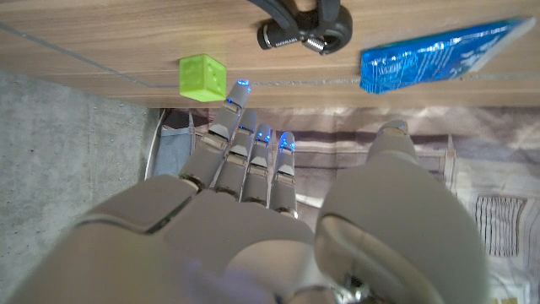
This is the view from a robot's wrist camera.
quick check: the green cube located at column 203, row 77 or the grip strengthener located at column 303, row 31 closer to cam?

The grip strengthener

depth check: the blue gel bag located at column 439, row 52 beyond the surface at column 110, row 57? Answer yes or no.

No

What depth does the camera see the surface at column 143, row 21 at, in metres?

Approximately 0.215 m

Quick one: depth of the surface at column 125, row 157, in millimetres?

Approximately 660 mm

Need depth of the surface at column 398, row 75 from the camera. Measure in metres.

Approximately 0.279 m

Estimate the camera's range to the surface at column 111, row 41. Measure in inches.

Approximately 10.2 in

